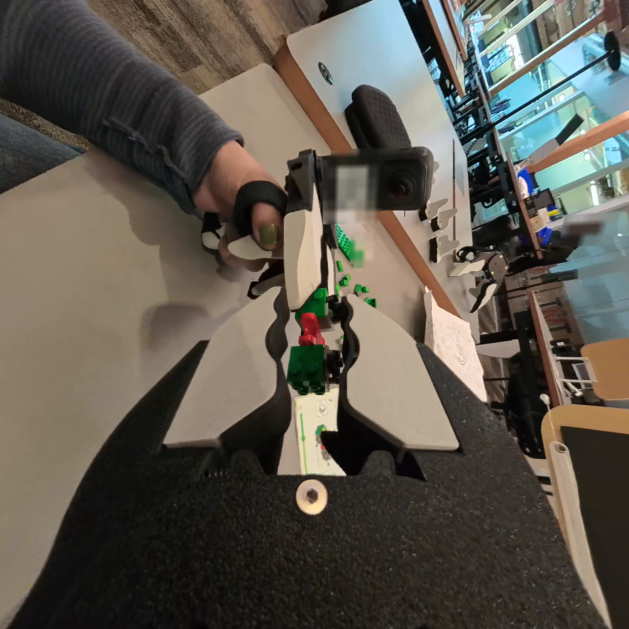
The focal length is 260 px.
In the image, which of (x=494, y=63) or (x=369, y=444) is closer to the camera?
(x=369, y=444)

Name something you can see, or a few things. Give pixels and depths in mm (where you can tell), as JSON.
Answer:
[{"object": "green brick", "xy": [306, 369], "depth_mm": 120}, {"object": "white bag", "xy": [452, 347], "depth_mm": 503}, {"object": "green plate", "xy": [343, 241]}]

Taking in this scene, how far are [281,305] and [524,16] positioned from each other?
765.7 cm

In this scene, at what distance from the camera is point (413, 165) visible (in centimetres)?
19.7

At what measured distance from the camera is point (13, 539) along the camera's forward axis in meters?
0.130

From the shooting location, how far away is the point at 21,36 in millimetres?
164

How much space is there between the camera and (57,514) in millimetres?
142

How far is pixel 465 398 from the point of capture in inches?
2.89

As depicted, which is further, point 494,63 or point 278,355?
point 494,63

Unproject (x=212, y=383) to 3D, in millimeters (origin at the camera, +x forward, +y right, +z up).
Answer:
(77, -30, -20)

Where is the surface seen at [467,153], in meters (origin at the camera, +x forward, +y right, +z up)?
(4.383, 2.544, 2.680)

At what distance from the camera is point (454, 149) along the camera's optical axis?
3.835 ft

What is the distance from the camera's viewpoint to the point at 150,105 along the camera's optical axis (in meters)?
0.186

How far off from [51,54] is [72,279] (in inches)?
5.71

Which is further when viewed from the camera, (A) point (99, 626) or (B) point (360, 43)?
(B) point (360, 43)

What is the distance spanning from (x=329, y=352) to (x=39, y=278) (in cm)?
18.0

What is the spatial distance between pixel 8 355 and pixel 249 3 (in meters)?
2.326

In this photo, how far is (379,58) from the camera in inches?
26.59
